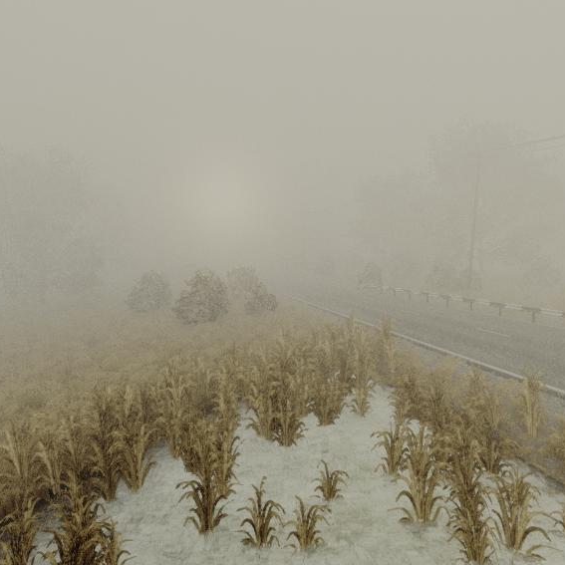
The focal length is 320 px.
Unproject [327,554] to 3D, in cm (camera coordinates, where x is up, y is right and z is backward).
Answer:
(-514, 86, -607)

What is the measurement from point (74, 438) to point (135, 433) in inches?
69.6

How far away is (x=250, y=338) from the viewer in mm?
18378

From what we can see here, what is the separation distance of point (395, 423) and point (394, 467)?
294 cm

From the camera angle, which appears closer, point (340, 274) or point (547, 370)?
point (547, 370)

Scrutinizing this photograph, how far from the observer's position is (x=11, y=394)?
1253cm

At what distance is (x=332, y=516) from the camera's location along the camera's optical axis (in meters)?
6.81

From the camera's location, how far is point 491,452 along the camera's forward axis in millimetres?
6907

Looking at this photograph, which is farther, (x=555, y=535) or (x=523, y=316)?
(x=523, y=316)

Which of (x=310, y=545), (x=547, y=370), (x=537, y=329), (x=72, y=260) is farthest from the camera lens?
(x=72, y=260)

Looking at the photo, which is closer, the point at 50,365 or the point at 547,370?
the point at 547,370

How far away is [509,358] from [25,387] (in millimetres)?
18712

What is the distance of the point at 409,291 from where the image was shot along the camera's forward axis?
87.7 ft

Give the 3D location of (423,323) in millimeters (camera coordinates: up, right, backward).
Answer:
(-2353, 8107, -18116)

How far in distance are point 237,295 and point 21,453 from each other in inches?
1021

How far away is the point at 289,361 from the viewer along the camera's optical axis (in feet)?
35.6

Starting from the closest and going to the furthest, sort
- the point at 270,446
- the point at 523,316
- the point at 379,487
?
the point at 379,487, the point at 270,446, the point at 523,316

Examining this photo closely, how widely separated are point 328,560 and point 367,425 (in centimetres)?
440

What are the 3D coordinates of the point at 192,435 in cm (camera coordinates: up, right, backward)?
(-355, -206, -750)

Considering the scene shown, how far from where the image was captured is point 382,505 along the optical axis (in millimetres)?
7101

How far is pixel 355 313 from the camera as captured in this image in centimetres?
2230

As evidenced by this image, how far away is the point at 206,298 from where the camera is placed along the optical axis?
2386cm

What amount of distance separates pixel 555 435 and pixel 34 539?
10.3m
